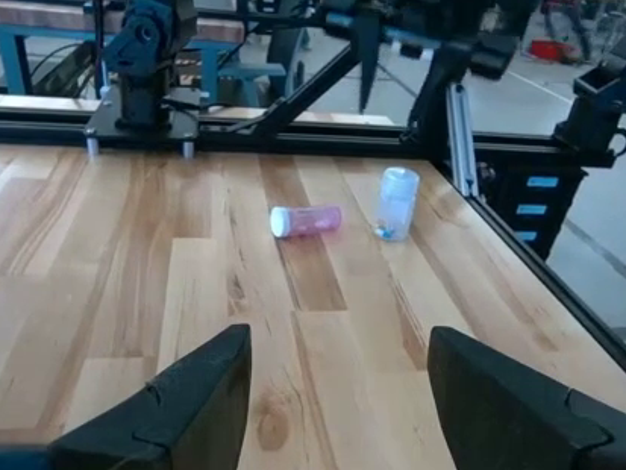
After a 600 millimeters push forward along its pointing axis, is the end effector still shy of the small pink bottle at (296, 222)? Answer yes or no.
no
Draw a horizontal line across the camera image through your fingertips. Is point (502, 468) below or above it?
below
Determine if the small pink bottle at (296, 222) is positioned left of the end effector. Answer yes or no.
yes
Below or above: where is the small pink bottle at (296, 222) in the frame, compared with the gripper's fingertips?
above
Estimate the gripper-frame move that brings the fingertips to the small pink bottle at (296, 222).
19 millimeters left, then 58 millimeters down, then 327 millimeters forward
